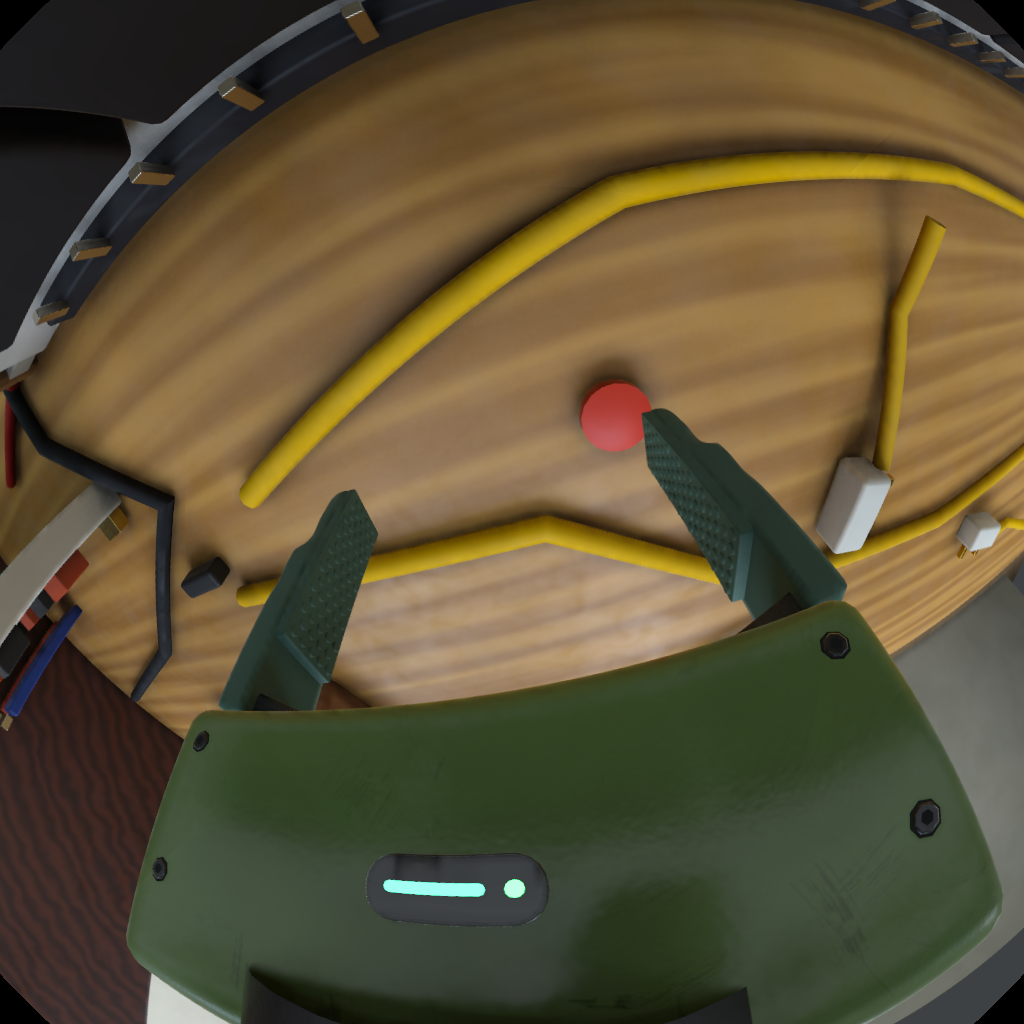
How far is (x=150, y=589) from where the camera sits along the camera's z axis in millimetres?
297

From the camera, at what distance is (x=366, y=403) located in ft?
0.716

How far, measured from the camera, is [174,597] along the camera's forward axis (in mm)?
302

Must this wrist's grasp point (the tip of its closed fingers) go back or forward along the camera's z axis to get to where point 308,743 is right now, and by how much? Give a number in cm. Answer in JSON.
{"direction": "back", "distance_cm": 9.9}

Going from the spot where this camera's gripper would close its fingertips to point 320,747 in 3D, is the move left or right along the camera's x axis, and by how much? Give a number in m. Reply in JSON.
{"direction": "left", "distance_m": 0.021}

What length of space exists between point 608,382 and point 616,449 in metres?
0.038

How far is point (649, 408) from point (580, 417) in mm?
38

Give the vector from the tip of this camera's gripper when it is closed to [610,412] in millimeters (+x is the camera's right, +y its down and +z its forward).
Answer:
(56, -40, 64)

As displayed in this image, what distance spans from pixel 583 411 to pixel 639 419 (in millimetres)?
31

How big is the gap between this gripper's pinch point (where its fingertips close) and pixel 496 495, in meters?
0.110

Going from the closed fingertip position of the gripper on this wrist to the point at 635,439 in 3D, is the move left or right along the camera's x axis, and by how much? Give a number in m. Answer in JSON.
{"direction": "right", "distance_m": 0.073}

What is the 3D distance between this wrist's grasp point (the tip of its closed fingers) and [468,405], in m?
0.092

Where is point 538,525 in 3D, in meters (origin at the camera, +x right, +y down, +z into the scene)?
(0.016, 0.008, 0.253)

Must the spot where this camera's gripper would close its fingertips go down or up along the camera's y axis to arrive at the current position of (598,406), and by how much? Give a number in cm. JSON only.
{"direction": "up", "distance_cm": 4.2}

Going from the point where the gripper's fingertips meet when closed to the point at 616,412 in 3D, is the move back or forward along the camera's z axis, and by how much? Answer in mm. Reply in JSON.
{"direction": "forward", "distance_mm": 64}

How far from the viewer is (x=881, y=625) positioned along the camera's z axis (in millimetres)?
387

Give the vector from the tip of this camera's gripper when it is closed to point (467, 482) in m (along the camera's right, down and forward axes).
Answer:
(-0.023, -0.005, 0.104)

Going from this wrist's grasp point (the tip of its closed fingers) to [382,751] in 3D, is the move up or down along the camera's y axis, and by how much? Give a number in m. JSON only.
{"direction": "down", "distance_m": 0.042}

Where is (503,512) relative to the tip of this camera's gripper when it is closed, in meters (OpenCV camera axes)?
(-0.001, 0.013, 0.117)

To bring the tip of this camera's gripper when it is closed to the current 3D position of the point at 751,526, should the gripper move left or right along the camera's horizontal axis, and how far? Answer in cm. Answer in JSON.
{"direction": "right", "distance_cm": 5.4}
